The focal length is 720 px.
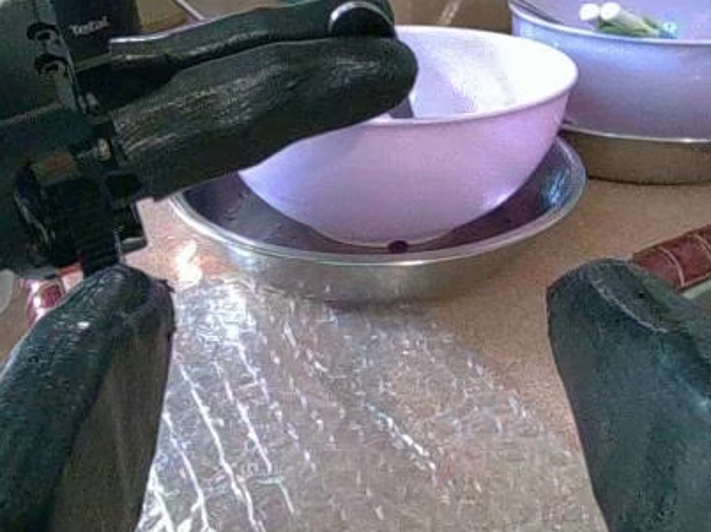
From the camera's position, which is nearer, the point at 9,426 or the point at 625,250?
the point at 9,426

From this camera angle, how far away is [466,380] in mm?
221

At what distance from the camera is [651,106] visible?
316 millimetres

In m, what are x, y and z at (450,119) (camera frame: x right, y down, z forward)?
(0.029, -0.046, 0.222)

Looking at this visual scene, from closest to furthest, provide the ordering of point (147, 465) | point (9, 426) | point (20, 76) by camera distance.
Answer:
point (9, 426) → point (147, 465) → point (20, 76)

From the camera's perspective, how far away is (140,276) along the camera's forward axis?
0.09 metres

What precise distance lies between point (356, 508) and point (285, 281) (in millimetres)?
92

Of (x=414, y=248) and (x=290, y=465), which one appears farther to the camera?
(x=414, y=248)

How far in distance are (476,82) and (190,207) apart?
136 millimetres

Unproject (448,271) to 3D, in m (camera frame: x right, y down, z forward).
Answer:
(0.029, 0.002, 0.231)

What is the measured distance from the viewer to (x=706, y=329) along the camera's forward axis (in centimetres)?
7.6

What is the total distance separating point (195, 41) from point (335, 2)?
0.04m

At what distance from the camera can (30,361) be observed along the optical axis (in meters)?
0.07

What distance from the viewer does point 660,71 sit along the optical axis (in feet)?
1.00

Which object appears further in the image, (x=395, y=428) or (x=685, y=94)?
(x=685, y=94)

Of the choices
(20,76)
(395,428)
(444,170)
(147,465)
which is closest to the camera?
(147,465)

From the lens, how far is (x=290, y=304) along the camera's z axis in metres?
0.26

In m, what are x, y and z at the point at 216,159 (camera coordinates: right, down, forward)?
(-0.032, -0.025, 0.162)

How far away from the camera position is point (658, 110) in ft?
1.04

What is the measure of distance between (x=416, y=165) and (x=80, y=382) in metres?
0.18

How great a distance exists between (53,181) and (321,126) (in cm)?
6.3

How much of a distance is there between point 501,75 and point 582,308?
0.23 m

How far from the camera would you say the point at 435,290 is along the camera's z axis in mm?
242
